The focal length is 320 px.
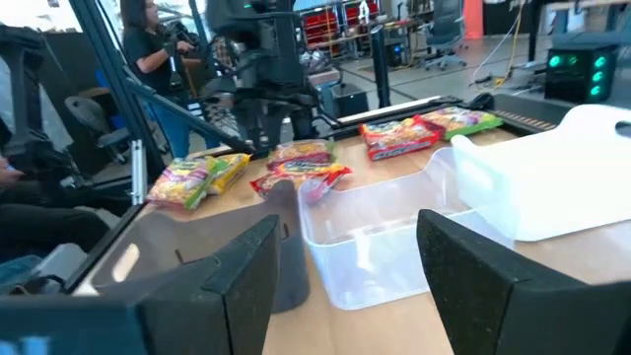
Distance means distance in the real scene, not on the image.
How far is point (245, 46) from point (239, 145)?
0.288 m

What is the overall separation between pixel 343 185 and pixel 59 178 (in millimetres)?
661

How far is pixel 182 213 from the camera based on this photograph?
1.844ft

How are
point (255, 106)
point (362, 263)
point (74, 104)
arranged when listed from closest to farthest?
point (362, 263) → point (255, 106) → point (74, 104)

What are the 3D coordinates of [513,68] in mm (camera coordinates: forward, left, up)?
(4076, -2530, 1419)

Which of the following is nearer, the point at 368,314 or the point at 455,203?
the point at 368,314

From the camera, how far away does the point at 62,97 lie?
3022 mm

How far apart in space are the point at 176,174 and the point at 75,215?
32.23 inches

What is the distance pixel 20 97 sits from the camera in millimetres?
628

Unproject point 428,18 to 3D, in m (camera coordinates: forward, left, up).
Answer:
(4.633, -1.635, 2.342)

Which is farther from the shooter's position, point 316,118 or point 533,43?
point 533,43

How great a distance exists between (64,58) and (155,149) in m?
3.313

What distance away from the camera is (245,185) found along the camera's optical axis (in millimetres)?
621

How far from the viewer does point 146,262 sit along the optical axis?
0.366 metres

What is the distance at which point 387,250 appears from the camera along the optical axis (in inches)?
10.41

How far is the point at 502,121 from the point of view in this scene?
0.589 metres

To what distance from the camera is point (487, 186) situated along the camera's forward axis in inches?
13.45
